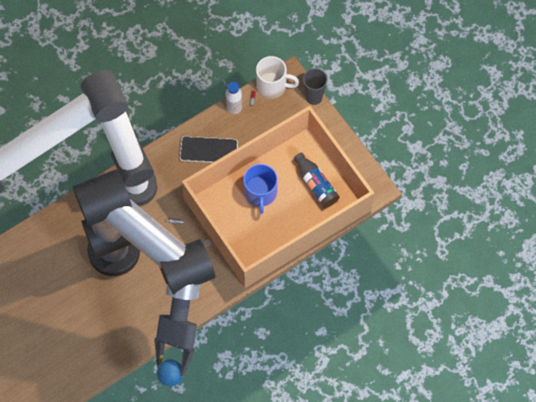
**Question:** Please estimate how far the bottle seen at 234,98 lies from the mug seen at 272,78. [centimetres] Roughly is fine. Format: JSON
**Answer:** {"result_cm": 17}

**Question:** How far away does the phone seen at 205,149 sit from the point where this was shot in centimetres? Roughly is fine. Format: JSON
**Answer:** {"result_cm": 431}

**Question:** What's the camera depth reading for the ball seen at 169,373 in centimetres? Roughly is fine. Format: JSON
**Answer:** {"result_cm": 388}

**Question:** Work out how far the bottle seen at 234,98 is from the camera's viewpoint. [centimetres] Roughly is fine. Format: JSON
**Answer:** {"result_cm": 428}

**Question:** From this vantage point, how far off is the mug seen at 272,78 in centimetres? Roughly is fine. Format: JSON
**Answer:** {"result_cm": 440}

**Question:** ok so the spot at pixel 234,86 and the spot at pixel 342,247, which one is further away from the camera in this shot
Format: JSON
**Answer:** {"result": "spot at pixel 342,247"}

